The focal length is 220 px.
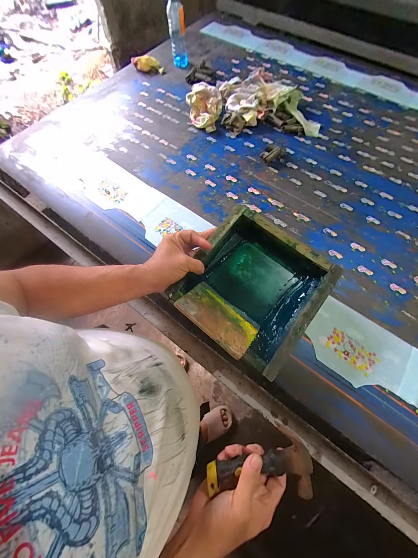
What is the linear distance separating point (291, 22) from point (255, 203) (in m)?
1.177

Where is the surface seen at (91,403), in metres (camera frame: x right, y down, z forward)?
(-0.128, 0.136, 0.236)

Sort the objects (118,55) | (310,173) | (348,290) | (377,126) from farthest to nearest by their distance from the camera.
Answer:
(118,55), (377,126), (310,173), (348,290)

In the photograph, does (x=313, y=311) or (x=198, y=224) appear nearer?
(x=313, y=311)

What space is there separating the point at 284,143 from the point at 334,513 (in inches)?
68.70

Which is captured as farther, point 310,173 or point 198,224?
point 310,173

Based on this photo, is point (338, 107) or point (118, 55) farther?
point (118, 55)

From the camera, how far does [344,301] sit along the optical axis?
481 millimetres

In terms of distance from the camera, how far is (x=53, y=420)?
7.67 inches

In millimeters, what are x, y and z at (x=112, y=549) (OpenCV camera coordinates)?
(-78, 219, 175)

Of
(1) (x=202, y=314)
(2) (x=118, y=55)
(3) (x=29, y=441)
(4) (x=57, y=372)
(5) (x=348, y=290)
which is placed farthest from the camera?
(2) (x=118, y=55)

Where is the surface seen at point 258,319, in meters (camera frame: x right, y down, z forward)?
(0.098, 0.080, 0.432)

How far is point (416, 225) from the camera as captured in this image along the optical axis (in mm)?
565

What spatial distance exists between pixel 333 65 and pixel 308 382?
1.230 m

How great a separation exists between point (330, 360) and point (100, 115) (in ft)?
3.358

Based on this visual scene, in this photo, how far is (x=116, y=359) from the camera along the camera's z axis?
306mm

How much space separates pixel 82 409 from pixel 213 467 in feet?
0.743

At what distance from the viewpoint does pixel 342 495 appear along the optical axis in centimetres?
111.7

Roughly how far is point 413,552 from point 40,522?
1701mm

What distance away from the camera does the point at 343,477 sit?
14.63 inches

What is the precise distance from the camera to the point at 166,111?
0.777m

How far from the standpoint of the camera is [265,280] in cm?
46.4

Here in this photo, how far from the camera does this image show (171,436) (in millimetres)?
293
